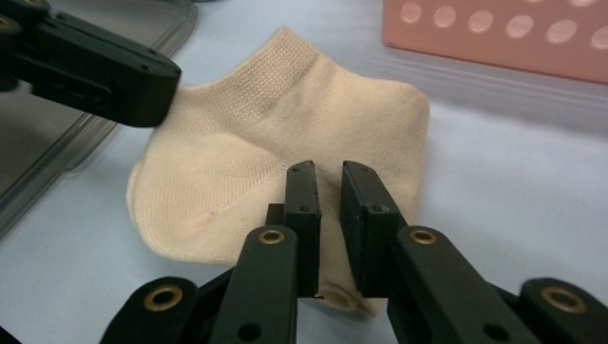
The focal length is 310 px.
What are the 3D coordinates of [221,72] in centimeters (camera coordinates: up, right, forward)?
(5.5, -4.5, 17.3)

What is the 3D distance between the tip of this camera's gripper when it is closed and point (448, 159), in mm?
53

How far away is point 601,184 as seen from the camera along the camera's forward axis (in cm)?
11.3

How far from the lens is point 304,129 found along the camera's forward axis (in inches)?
4.02

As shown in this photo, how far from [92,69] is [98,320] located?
84mm

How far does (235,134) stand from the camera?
104 millimetres

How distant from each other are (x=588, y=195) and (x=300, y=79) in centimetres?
11.1

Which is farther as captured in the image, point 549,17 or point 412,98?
point 549,17

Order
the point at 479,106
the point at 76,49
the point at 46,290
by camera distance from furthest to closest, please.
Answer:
the point at 479,106 → the point at 46,290 → the point at 76,49

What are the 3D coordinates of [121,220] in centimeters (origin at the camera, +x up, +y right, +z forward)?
(-2.0, -7.5, 12.7)

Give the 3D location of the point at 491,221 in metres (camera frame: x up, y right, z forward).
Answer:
(-0.018, 0.067, 0.110)

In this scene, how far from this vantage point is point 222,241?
86 mm

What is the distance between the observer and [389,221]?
6.7 cm

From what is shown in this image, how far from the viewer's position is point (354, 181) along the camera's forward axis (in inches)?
3.15

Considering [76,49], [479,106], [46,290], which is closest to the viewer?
[76,49]

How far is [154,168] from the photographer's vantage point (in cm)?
9.6

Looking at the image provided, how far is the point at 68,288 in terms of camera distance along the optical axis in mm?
114

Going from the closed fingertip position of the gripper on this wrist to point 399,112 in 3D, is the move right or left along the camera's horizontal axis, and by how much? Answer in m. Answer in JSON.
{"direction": "right", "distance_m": 0.022}

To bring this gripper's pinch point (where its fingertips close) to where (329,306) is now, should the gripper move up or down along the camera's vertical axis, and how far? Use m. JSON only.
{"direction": "down", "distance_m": 0.035}

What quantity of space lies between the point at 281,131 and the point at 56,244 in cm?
10.4

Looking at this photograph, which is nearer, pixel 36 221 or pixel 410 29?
pixel 36 221

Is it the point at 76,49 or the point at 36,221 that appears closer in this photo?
the point at 76,49

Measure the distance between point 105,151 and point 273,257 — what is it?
0.432 ft

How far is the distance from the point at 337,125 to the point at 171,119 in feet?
0.18

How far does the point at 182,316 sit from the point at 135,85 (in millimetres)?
85

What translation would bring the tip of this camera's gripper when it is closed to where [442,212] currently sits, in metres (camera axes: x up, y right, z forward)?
(-0.009, 0.042, 0.001)

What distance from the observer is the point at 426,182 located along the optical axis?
0.12m
